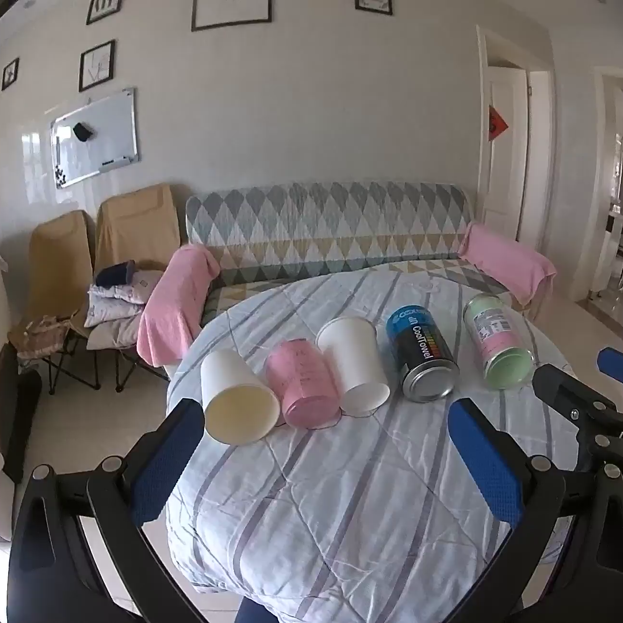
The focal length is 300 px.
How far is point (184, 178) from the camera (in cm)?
125.6
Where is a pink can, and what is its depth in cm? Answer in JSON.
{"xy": [297, 371], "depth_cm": 26.5}
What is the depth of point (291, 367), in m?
0.267
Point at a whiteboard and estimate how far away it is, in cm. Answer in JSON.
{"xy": [110, 118], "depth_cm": 95.6}
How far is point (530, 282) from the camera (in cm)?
112.3
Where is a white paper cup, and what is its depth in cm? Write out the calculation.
Position in the image: (348, 344)
Opposite edges: (339, 318), (374, 410)
Apparent size = √((374 − 339)² + (410 − 318)²) = 98 px
Physical size ≈ 10.3 cm
Depth = focal length × physical size / apparent size = 300 × 10.3 / 98 = 31.5 cm
